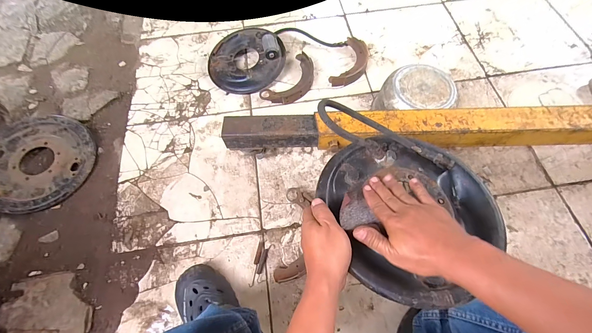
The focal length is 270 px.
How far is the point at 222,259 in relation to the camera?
68.6 centimetres

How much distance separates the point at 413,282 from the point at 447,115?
0.45 m

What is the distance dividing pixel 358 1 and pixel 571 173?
2.996 feet

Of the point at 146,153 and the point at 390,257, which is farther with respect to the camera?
the point at 146,153

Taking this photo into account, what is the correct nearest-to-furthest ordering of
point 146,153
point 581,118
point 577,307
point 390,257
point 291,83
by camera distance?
point 577,307 → point 390,257 → point 581,118 → point 146,153 → point 291,83

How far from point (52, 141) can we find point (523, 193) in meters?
1.34

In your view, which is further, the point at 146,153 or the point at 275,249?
the point at 146,153

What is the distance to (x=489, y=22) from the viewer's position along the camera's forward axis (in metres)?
1.01

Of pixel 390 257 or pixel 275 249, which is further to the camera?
pixel 275 249

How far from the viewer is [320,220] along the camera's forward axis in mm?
366

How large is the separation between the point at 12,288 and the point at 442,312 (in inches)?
37.43

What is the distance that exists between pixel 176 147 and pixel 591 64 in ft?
4.57

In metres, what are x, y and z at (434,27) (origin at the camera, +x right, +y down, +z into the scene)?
(0.517, -0.521, 1.022)

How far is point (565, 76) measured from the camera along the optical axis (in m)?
0.90

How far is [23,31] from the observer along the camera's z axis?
3.415ft

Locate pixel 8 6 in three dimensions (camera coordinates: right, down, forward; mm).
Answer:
(-1138, -633, 1082)

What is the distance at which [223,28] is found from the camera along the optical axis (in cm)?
103.7

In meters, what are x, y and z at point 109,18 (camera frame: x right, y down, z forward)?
(-0.732, -0.583, 1.076)

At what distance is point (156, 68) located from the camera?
96.3cm

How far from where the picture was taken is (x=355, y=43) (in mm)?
960

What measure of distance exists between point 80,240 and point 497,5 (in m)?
1.60

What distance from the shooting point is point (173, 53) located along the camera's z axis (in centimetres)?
99.1

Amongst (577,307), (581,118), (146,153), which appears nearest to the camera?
(577,307)
